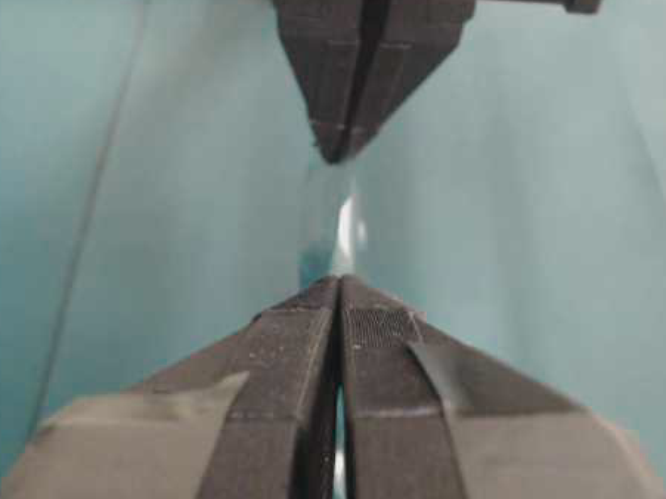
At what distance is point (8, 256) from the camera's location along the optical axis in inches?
19.68

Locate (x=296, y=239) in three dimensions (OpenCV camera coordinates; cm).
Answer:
(-2.0, -0.5, 50.3)

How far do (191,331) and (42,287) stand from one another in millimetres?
85

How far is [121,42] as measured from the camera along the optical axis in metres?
0.649

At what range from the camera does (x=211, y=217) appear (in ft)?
1.696

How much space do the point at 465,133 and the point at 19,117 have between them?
0.903ft

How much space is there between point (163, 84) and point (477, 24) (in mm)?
222

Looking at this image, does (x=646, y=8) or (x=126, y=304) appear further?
(x=646, y=8)

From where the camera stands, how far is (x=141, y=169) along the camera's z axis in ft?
1.795

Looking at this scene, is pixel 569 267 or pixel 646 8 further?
pixel 646 8

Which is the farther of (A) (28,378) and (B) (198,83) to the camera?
(B) (198,83)

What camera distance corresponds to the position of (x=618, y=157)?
0.547 m

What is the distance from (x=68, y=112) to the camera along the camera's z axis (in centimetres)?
59.0

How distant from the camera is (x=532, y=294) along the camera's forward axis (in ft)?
1.544

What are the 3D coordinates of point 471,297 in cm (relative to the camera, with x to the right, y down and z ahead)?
(7.0, 2.4, 47.0)

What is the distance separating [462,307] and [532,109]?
0.175 meters

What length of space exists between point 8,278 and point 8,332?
38mm

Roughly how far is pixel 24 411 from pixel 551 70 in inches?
15.29

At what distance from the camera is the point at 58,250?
50.2 cm

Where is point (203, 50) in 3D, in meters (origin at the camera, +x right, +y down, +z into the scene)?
(-0.087, -0.134, 0.637)

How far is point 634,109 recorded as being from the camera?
0.580 meters
